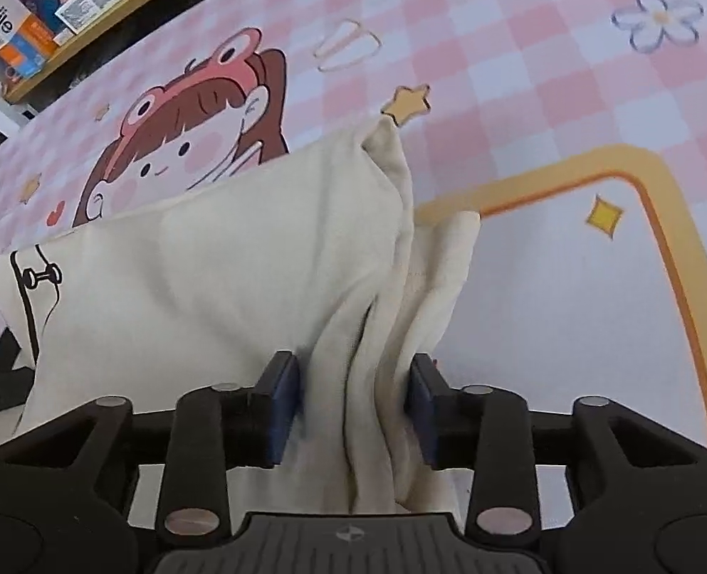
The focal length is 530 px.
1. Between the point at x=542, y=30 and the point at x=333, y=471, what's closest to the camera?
point at x=333, y=471
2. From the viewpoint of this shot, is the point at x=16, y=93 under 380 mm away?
No
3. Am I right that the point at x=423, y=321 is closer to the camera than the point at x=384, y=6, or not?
Yes
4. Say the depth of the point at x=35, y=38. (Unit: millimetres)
498
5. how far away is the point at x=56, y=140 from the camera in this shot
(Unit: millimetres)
468
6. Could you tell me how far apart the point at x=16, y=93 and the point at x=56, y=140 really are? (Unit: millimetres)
181
